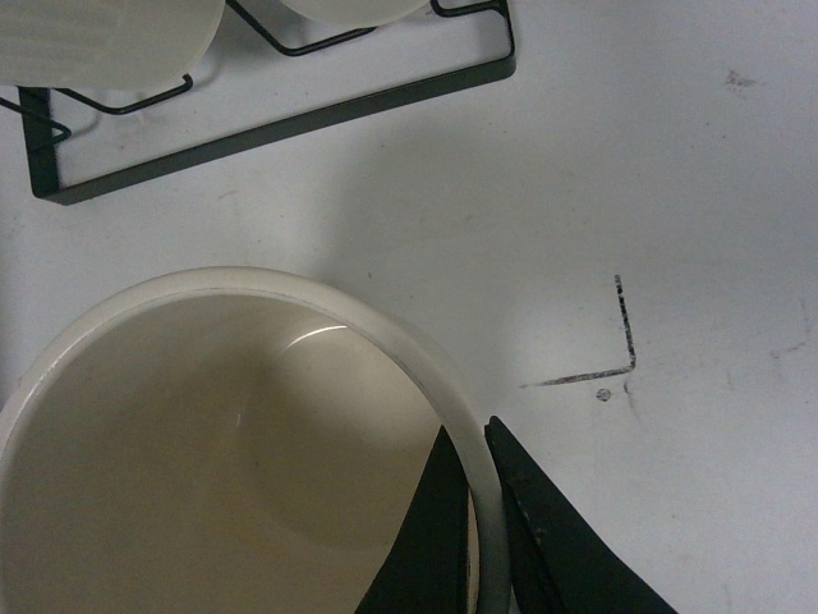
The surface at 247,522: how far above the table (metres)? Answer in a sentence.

Its height is 0.062 m.

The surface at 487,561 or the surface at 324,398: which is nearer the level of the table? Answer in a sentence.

It's the surface at 324,398.

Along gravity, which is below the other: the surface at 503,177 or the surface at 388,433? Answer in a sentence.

It's the surface at 503,177.

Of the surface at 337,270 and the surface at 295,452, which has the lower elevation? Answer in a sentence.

The surface at 337,270 is lower.

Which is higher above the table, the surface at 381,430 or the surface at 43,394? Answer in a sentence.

It's the surface at 43,394.

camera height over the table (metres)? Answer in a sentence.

The camera is at 0.202 m.

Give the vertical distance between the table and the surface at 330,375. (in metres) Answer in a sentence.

Its height is 0.046 m.

